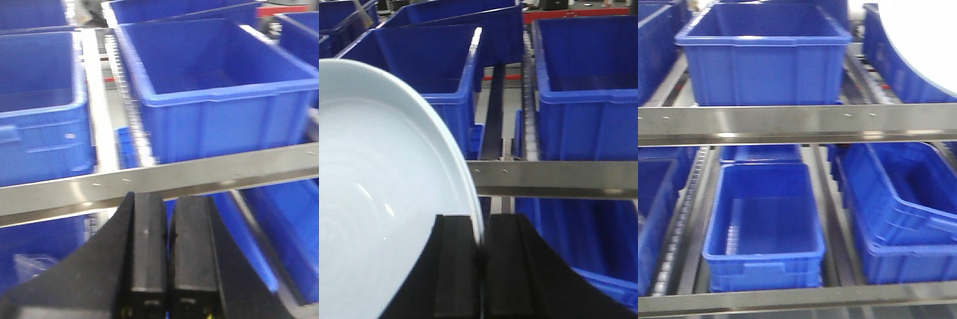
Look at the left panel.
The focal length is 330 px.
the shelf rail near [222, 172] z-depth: 68.0 cm.
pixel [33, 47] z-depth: 82.9 cm.
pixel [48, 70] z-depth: 87.7 cm.
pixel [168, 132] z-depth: 60.7 cm.
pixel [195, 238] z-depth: 9.4 cm.
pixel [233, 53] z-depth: 95.4 cm.
